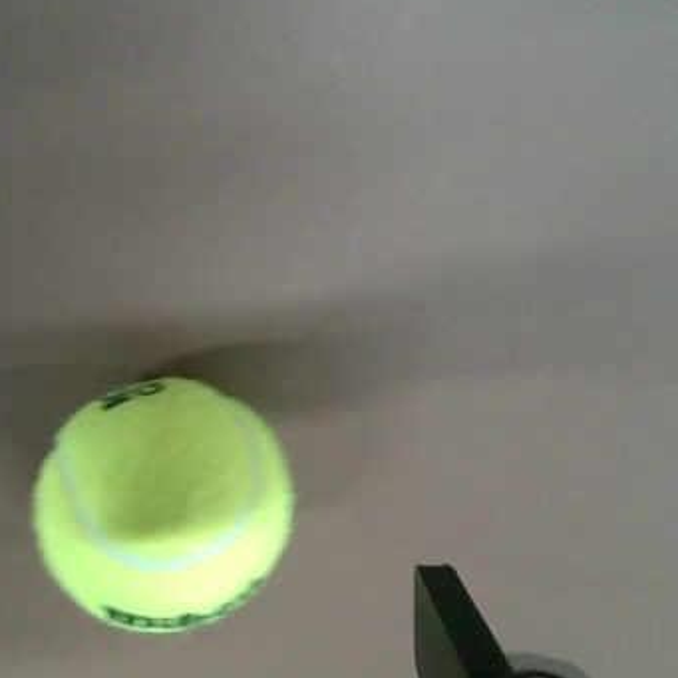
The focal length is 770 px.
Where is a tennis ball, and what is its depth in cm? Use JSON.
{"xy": [162, 500], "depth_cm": 18.7}
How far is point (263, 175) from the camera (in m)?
0.202
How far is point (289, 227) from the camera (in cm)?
20.9
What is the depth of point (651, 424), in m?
0.246
